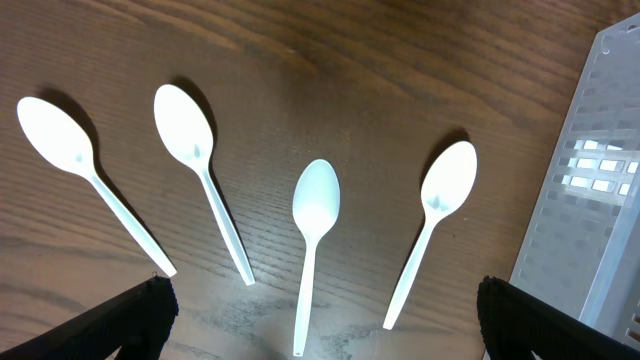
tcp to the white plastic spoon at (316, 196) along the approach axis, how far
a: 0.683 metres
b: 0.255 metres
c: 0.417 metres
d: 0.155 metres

d

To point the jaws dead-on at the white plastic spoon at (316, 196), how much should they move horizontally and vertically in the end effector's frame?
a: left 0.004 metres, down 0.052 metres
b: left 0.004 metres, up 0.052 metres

a

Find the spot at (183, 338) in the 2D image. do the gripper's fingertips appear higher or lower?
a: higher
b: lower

a

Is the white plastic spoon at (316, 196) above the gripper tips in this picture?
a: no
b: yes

b

